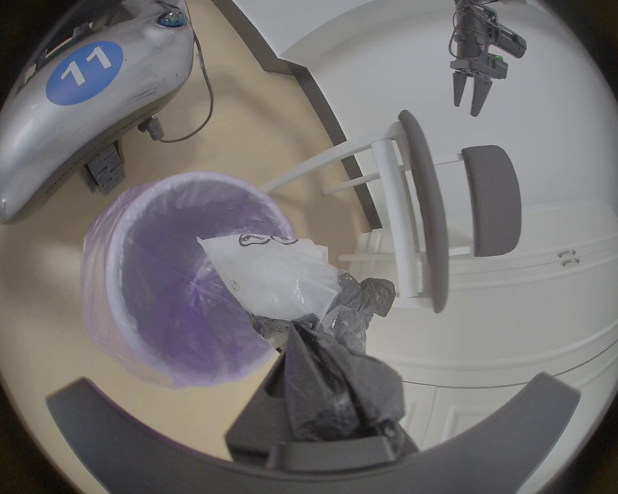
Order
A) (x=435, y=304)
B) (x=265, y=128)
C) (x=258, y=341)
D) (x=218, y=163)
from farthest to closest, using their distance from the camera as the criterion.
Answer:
(x=265, y=128), (x=218, y=163), (x=435, y=304), (x=258, y=341)

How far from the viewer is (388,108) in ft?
2.24

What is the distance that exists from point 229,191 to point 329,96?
3.246 feet

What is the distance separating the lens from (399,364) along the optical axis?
40.6 centimetres

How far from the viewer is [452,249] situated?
49.9cm

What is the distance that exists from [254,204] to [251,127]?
46.7 cm

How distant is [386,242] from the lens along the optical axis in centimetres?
85.5

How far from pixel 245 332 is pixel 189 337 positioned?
0.234 feet

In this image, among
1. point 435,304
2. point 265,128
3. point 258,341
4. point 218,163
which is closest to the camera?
point 258,341

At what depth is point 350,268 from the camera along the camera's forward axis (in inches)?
33.84

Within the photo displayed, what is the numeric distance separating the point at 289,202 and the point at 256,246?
0.52m

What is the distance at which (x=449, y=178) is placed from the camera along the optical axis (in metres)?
0.76

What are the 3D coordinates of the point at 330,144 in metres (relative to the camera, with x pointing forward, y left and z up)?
(0.920, -0.132, 0.631)

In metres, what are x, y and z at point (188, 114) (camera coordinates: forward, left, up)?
(0.312, 0.327, 0.361)

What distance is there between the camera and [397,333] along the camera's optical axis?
487 mm

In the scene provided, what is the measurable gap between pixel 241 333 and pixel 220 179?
191mm

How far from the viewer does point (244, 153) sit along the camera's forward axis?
0.46 metres

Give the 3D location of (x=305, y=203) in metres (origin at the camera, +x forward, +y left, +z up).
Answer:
(0.678, 0.012, 0.182)

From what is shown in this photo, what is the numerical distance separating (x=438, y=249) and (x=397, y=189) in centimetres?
12.3

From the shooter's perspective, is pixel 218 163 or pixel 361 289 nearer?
pixel 361 289

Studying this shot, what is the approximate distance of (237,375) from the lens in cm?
14.5

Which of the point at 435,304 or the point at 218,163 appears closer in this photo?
the point at 435,304

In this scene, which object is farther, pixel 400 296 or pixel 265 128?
pixel 265 128
